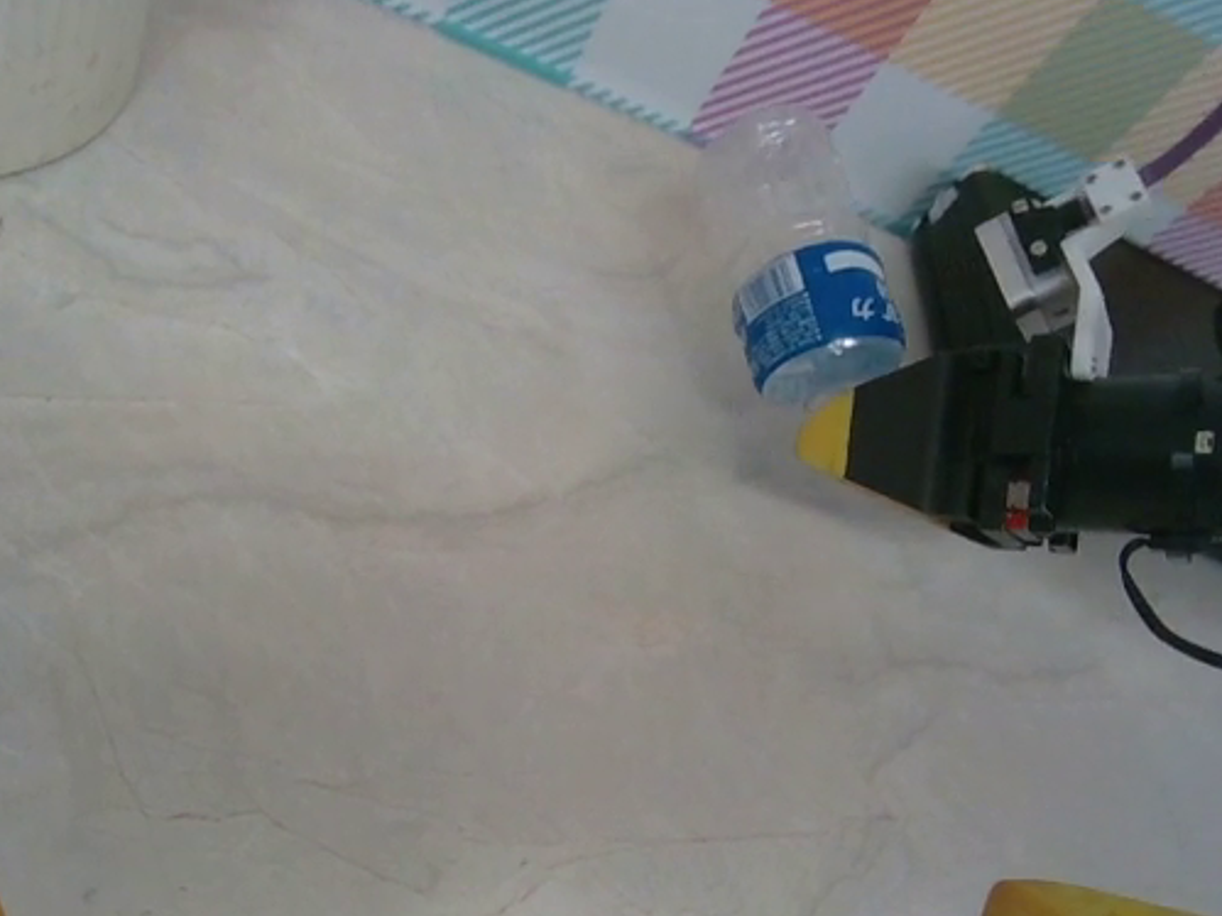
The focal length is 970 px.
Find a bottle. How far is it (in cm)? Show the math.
Position in the image: (816, 314)
Edges: (725, 278), (864, 230)
Size in pixels = √((864 - 725)² + (278 - 230)²) = 147 px
Real size ≈ 6.6 cm
Distance from the camera = focal length × real size / size in pixels = 970 × 6.6 / 147 = 43.6 cm
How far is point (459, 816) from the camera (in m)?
0.33
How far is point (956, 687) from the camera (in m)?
0.46
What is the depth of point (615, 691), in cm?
38.1
